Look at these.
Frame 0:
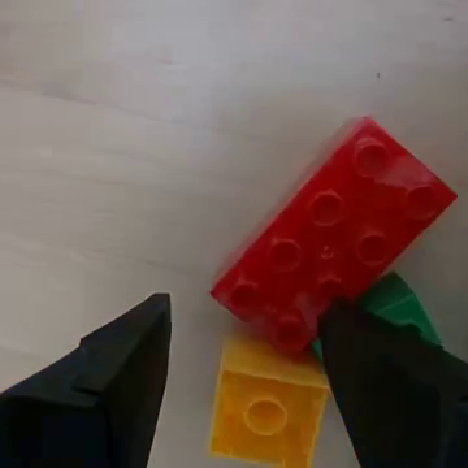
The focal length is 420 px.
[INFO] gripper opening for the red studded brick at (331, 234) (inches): 1.3
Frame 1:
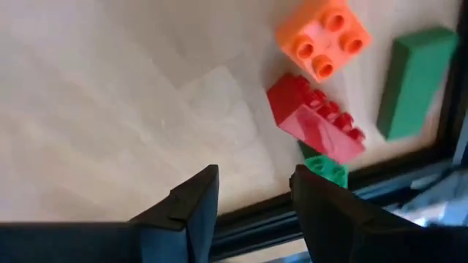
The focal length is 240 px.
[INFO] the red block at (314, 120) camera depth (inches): 5.2
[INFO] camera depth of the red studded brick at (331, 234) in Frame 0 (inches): 4.4
